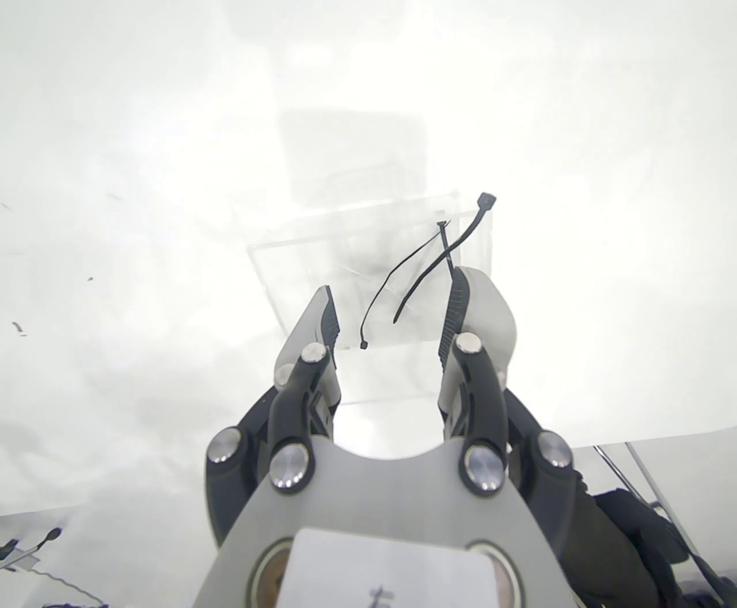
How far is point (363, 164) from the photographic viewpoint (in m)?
0.124

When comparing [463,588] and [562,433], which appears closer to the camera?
[463,588]

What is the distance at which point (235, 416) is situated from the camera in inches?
8.47

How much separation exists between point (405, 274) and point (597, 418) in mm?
203

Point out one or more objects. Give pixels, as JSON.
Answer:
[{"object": "clear plastic box", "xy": [298, 270]}]

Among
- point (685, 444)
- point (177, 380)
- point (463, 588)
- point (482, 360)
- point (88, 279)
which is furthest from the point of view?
point (685, 444)

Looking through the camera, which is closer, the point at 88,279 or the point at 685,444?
the point at 88,279

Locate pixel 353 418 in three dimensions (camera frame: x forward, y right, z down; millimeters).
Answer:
(213, -31, 112)

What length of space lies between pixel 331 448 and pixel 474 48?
14.8 centimetres

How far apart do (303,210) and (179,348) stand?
14.1cm

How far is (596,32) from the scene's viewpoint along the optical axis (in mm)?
100

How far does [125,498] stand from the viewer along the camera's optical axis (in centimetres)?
27.8

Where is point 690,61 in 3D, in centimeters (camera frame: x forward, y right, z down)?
(10.4, 12.3, -9.1)

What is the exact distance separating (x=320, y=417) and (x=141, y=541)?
1.653 ft

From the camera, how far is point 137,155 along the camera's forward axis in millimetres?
123

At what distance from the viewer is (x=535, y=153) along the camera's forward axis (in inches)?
4.74

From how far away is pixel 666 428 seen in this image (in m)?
0.209

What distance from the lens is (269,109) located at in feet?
0.373
